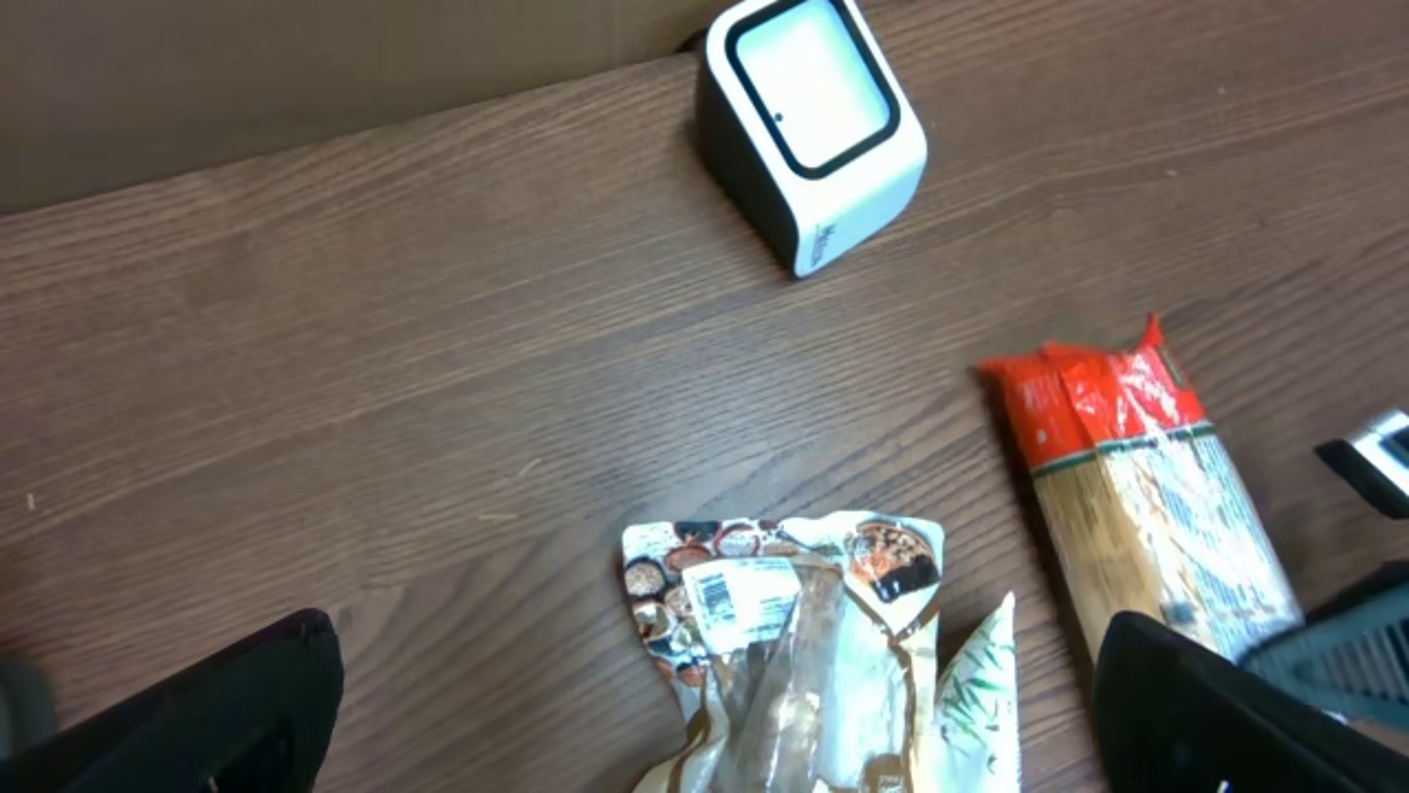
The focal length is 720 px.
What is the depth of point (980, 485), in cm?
38.4
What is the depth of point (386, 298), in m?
0.382
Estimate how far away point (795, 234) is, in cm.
36.2
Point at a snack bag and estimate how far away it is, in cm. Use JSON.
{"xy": [1167, 558], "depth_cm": 33.1}
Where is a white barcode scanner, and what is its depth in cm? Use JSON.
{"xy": [815, 150], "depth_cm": 35.1}
